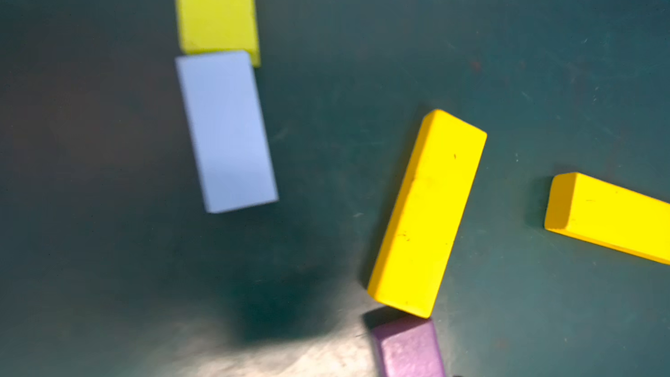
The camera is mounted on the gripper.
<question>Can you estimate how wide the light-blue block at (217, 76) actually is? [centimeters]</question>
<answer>2.9</answer>
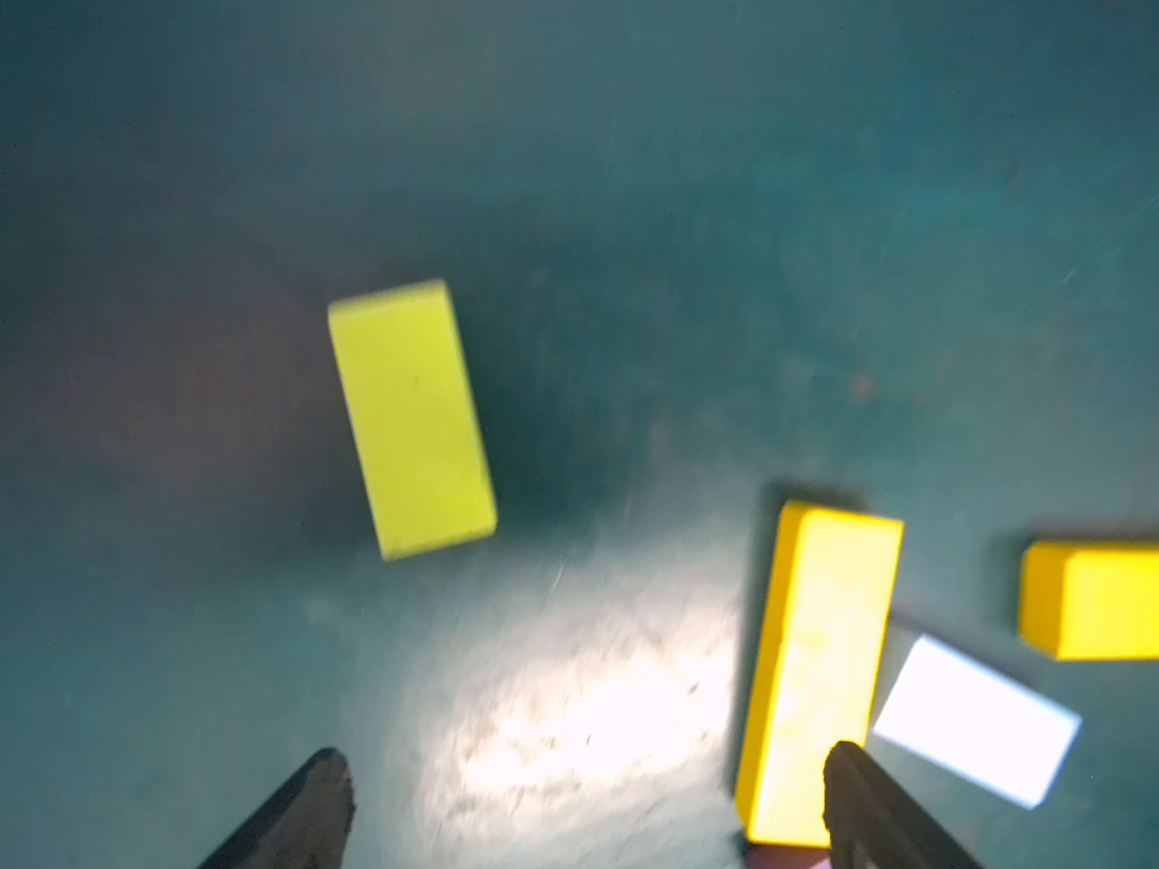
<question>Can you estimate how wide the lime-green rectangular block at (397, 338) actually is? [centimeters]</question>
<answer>3.0</answer>
